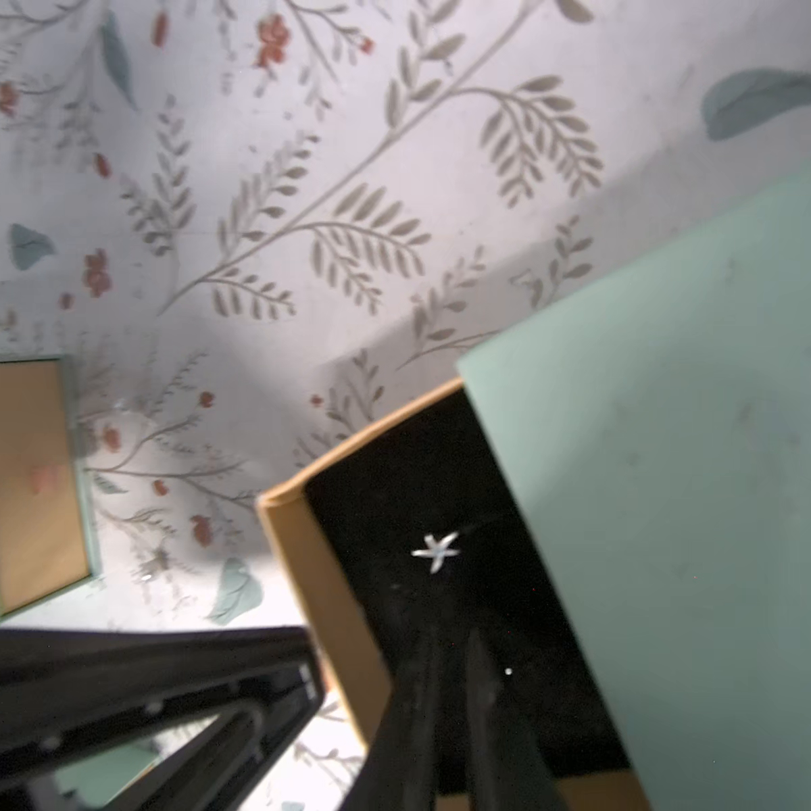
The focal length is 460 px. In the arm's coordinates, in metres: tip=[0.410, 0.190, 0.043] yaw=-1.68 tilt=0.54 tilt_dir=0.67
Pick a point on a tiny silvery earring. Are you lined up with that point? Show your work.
Tiny silvery earring: at (437, 550)
Going straight down, the gripper lands at: (494, 602)
Offset right in the picture: about -0.016 m
Offset up in the picture: about 0.011 m
Picture right, in the arm's axes = (cos(yaw), sin(yaw)) = (cos(-1.68), sin(-1.68)) = (-0.109, -0.994)
Picture up, in the arm's axes = (-sin(yaw), cos(yaw)) = (0.994, -0.109)
Move = offset right * picture right + offset up * picture up = -0.016 * (-0.109, -0.994) + 0.011 * (0.994, -0.109) = (0.013, 0.015) m
Goal = tip + move = (0.410, 0.190) + (0.013, 0.015) = (0.423, 0.205) m
Length of the move = sqrt(0.013^2 + 0.015^2) = 0.01985 m
Lined up (within 0.02 m)? 0.01985 < 0.02, so yes
